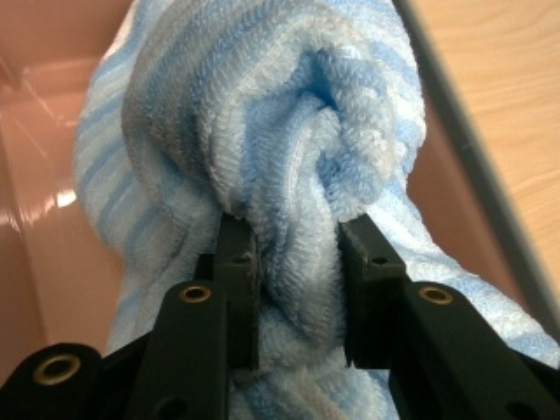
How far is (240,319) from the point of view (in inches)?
2.94

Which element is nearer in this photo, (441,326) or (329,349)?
(441,326)

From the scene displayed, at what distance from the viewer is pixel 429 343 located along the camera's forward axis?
6.1 cm

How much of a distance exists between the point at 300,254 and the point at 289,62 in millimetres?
42

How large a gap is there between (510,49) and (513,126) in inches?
3.01

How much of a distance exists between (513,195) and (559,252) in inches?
2.00

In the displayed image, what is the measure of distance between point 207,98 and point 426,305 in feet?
0.201

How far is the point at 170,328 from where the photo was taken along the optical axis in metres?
0.060

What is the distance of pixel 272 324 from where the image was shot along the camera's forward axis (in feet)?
0.278

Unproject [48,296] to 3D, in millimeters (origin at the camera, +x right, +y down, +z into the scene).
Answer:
(-107, 40, 168)

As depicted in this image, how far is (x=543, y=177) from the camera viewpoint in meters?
0.297

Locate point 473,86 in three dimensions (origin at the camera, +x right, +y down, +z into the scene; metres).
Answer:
(0.149, -0.096, 0.301)

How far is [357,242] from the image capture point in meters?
0.080

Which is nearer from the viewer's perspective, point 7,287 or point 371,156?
point 371,156

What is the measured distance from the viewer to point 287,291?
8.3 centimetres

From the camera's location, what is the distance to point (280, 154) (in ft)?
0.271

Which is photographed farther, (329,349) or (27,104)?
(27,104)

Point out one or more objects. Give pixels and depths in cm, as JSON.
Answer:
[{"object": "terry cloth", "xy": [300, 175], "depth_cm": 8.4}]
